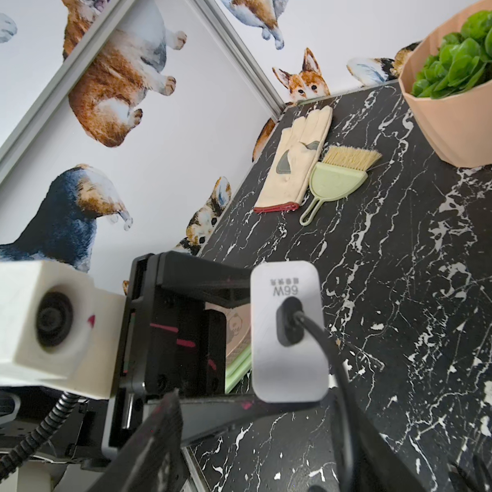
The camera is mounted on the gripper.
The white charger block @ (285, 370): lateral and vertical shift needed to align the TCP (millimeters)? -> Right by 9 mm / up by 8 mm.
What's the approach-axis offset to the white charger block @ (285, 370) from the fingertips (millimeters)? -> Roughly 7 mm.
